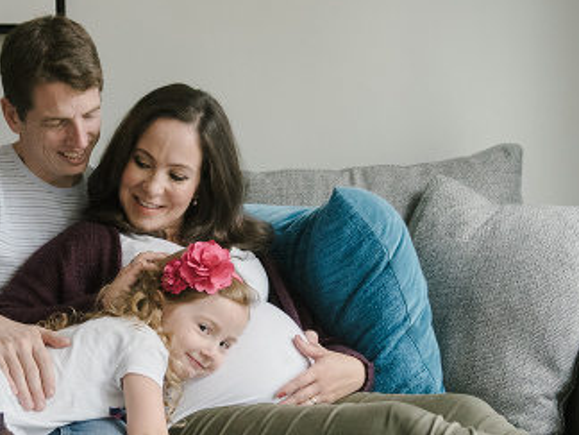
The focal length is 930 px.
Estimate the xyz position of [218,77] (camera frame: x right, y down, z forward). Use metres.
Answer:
(-0.18, -0.35, 2.37)

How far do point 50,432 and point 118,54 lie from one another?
1179mm

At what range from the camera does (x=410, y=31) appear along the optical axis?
243cm

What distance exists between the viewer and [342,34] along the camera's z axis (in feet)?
7.89

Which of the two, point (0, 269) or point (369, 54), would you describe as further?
point (369, 54)

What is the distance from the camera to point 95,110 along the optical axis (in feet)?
5.55

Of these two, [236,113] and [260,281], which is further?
[236,113]

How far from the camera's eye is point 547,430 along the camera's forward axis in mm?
1685

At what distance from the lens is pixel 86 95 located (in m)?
1.65

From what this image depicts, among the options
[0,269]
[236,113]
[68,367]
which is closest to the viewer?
[68,367]

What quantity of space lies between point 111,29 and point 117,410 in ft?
3.78

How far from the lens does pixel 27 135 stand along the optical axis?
5.60 ft

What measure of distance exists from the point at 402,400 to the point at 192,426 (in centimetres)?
38

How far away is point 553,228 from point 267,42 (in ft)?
3.02

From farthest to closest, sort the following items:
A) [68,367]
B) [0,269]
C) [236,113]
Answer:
[236,113] > [0,269] > [68,367]

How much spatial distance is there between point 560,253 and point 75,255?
0.87 m

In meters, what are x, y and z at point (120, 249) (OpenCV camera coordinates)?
(-0.31, 0.06, 1.67)

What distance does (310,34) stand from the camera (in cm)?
239

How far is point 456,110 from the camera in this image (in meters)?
2.47

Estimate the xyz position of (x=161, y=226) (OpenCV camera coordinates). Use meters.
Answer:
(-0.24, 0.02, 1.74)

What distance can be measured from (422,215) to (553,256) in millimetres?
290

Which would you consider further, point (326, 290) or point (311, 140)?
point (311, 140)

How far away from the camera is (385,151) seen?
8.08 feet
